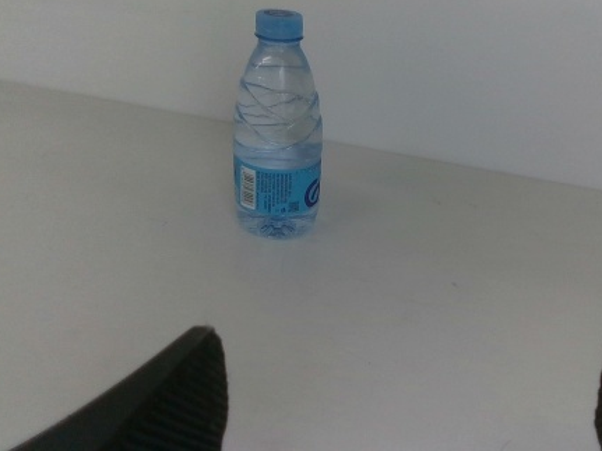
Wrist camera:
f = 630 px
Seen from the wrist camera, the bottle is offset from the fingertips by 0.084 m to the left.
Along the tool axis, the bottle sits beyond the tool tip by 0.329 m.
